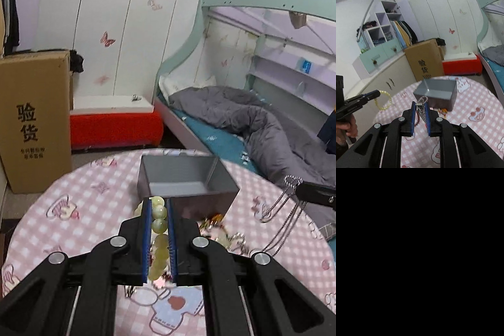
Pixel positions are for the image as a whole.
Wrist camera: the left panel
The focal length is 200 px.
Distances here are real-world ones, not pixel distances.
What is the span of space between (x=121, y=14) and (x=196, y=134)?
1.12 m

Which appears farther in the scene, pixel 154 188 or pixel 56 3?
pixel 56 3

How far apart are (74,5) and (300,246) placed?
1786mm

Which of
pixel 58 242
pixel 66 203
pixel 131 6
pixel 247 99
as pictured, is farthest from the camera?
pixel 247 99

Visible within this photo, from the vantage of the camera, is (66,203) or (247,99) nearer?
(66,203)

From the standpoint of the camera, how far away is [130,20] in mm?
1258

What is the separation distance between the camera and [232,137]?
51.12 inches

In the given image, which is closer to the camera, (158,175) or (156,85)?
(158,175)

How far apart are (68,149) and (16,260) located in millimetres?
956

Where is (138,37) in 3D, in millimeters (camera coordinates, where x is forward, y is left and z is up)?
(1379, 233, 1072)

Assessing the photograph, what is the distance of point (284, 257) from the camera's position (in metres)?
0.28

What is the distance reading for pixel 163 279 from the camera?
226mm

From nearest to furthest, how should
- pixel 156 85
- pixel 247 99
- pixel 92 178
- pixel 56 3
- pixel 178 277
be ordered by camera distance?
1. pixel 178 277
2. pixel 92 178
3. pixel 56 3
4. pixel 247 99
5. pixel 156 85

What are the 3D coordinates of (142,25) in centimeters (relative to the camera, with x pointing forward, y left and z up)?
(132.3, 19.5, 116.2)

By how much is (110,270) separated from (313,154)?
1.38 m

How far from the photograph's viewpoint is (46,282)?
0.171ft

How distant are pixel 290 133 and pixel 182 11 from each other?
1.35 metres

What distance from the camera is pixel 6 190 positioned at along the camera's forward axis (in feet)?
3.12

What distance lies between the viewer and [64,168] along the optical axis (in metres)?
1.10

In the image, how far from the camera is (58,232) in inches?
9.46

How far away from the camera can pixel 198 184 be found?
390mm

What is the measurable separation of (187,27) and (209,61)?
0.43m

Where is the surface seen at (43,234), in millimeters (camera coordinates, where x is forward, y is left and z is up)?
(231, 173, -96)
